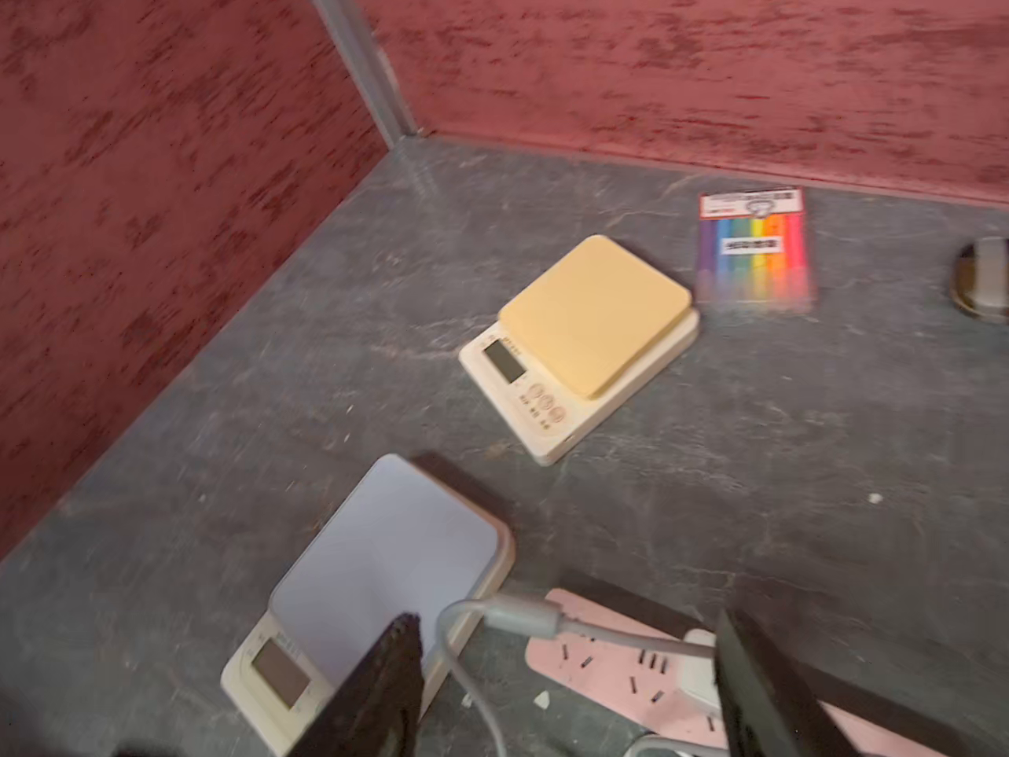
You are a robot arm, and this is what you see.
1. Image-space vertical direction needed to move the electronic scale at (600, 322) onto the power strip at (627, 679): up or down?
down
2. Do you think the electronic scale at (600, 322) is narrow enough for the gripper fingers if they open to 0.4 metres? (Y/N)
Y
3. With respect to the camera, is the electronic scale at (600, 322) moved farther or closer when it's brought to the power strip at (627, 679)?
closer
